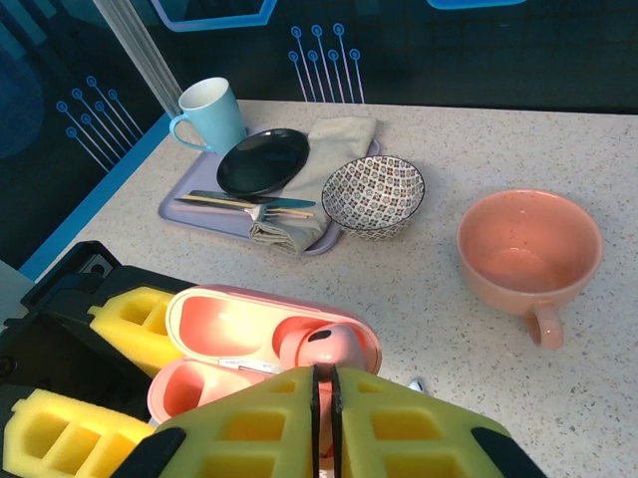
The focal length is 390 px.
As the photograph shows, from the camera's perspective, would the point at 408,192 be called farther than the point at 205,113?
No

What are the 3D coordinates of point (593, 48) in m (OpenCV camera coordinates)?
(0.330, -0.235, 0.466)

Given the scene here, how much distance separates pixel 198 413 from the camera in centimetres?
6.7

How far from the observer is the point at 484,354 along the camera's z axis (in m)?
0.36

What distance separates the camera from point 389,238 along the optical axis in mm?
467

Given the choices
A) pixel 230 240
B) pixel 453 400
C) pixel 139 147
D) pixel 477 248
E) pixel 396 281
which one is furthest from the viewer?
pixel 139 147

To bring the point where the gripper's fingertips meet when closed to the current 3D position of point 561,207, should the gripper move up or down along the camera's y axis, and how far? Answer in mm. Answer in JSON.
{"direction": "up", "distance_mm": 67}

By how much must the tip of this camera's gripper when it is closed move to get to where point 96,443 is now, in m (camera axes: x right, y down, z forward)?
(-0.061, 0.019, 0.010)

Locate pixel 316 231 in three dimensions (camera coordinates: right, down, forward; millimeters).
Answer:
(-5, -14, 481)

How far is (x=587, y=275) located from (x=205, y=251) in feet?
1.44

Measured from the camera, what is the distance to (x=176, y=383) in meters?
0.11

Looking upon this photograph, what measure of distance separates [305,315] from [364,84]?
604 mm

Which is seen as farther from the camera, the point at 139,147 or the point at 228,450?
the point at 139,147

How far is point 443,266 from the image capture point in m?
0.43

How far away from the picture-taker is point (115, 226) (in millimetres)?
629

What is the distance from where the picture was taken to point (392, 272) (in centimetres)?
44.5

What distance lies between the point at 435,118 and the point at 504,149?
0.401 feet

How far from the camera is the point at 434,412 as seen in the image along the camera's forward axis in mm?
67

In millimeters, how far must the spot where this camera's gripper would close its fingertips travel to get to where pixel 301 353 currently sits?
10

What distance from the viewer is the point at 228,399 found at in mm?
72

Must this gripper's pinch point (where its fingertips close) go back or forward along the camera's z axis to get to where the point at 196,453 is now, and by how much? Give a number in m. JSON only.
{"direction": "back", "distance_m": 0.037}

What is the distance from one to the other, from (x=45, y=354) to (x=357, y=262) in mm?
368

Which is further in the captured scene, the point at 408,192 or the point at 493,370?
the point at 408,192

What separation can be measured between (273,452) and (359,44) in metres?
0.62

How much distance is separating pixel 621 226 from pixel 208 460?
1.601 feet

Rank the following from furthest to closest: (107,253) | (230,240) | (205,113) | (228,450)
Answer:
(205,113) → (230,240) → (107,253) → (228,450)

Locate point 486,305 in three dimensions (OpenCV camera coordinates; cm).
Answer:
(16.9, 6.3, 39.4)
